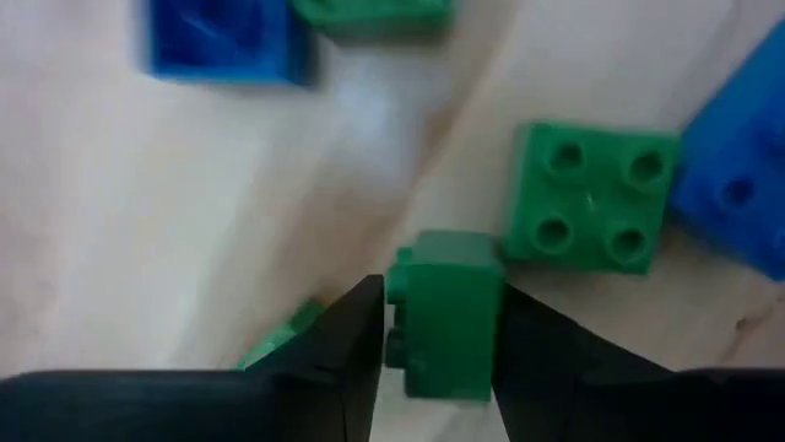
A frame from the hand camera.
**Question:** From the camera's view, to catch the blue block at (218, 41) before it topples sideways into the small green block at (407, 26), put the support on its right or left side?
A) left B) right
**Answer:** B

**Question:** Would turning the camera left reduce the error in centring the blue block at (218, 41)?
A) no B) yes
**Answer:** B

